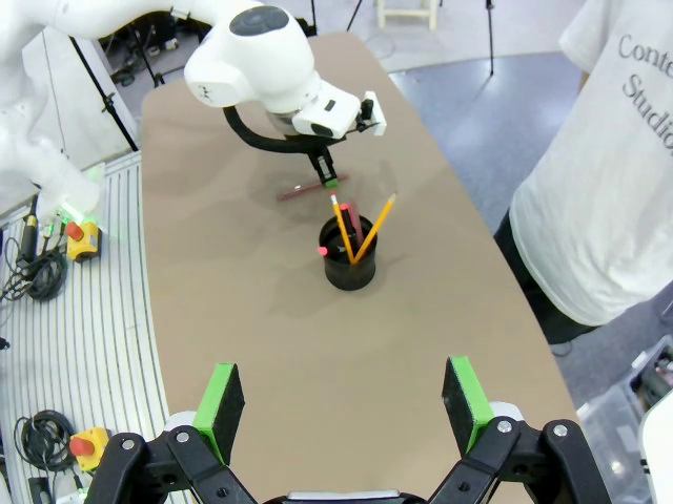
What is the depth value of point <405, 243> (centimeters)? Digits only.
63.4

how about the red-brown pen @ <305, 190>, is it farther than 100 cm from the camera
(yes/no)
No

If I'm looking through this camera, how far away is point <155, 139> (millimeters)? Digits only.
794

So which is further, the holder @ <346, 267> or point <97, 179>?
point <97, 179>

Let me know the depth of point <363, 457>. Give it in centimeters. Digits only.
49.2

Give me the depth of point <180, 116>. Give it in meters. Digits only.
0.819

